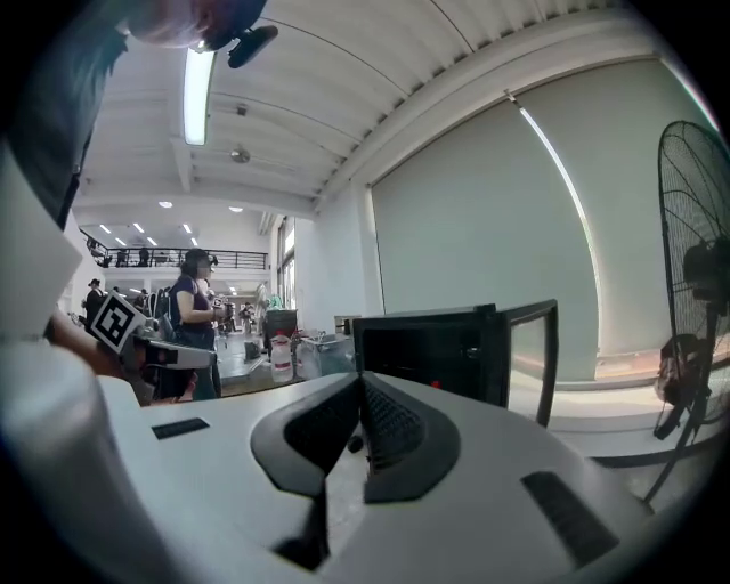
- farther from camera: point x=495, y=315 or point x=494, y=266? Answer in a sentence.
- Between point x=495, y=315 and point x=494, y=266, the one lying at greater depth is point x=494, y=266.
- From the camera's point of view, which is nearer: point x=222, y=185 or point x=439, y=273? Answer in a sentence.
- For point x=222, y=185 versus point x=439, y=273, closer to the camera is point x=439, y=273.
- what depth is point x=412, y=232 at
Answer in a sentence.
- Point x=412, y=232 appears at a camera distance of 158 centimeters.
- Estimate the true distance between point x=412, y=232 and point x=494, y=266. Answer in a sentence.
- As the crow flies, point x=412, y=232 to point x=494, y=266 is 81 centimeters.
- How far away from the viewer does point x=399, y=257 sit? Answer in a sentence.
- The camera sees point x=399, y=257 at a depth of 171 centimeters.
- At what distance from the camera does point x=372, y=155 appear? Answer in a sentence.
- By my estimate, point x=372, y=155 is 171 centimeters from the camera.
